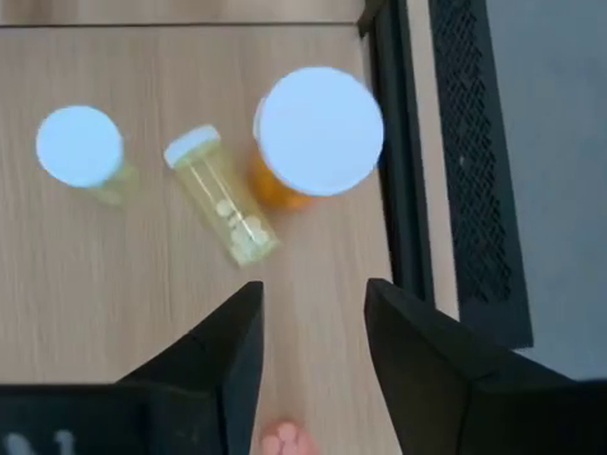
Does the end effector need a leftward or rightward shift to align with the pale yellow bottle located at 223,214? left
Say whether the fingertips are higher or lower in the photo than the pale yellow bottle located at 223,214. lower
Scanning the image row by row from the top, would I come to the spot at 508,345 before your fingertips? no
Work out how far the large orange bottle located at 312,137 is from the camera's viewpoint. 14.4 centimetres
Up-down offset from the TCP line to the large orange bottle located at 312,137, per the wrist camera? up 3.5 centimetres
